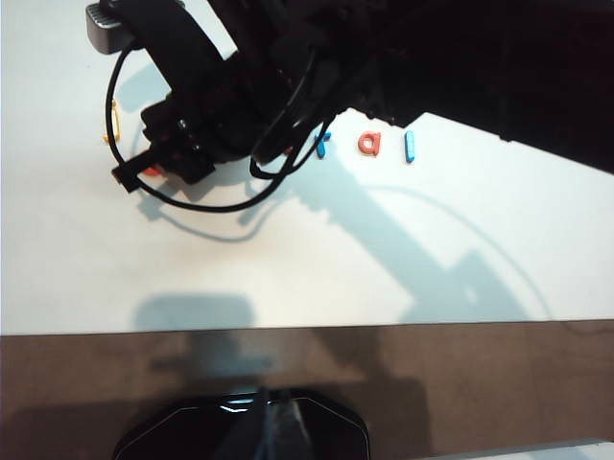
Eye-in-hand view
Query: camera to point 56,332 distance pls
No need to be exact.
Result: Approximately 0.34 meters.
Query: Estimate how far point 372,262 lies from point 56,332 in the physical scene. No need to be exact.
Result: That's roughly 0.27 meters.
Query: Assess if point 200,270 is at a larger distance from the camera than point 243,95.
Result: Yes
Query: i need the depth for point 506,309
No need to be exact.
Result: The depth is 0.41 meters.
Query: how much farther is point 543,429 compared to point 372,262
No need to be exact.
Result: Depth difference is 0.71 meters.
